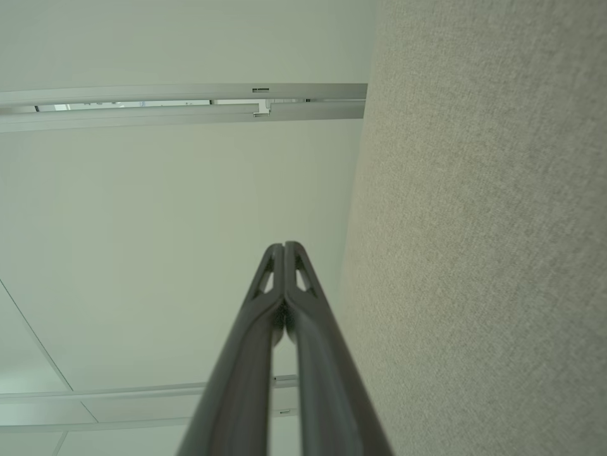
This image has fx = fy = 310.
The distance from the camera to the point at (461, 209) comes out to 20.2 cm.
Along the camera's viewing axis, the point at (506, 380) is 17.3 cm out.
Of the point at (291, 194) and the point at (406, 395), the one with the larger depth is the point at (291, 194).
